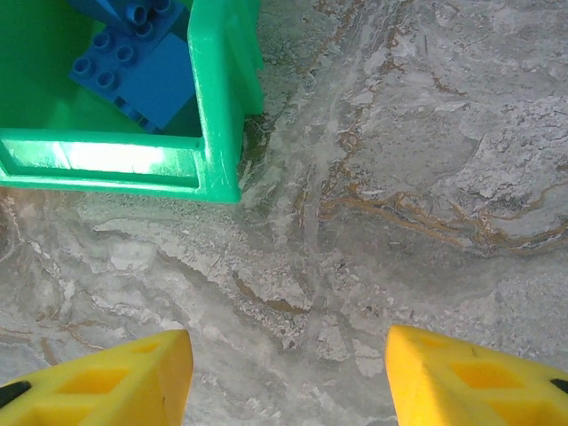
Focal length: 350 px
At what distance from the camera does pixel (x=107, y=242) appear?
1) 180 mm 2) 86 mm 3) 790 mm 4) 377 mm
1) 180 mm
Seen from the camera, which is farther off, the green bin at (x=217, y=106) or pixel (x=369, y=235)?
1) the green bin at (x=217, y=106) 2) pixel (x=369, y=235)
2) pixel (x=369, y=235)
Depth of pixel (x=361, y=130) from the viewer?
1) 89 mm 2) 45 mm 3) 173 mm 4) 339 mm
3) 173 mm
